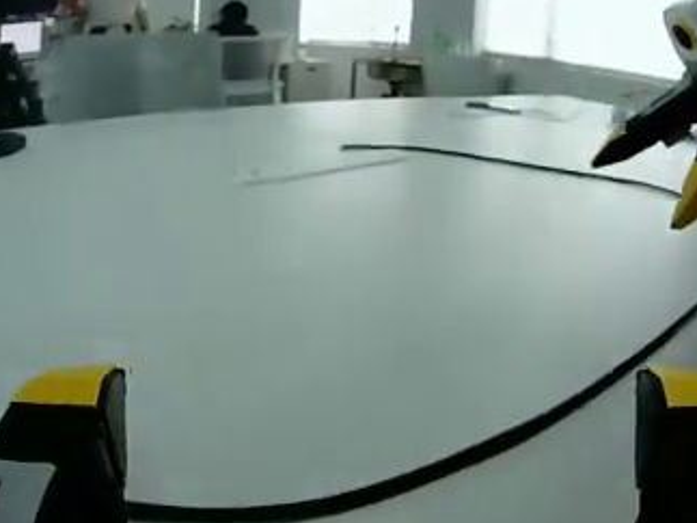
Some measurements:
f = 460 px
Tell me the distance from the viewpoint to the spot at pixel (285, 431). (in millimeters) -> 218mm
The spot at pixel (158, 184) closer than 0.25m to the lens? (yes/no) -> no
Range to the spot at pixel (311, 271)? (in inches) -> 14.6in
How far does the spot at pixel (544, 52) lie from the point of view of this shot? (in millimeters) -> 2503mm
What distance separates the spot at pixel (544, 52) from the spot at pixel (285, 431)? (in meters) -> 2.966m
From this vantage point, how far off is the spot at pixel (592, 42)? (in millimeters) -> 2219mm
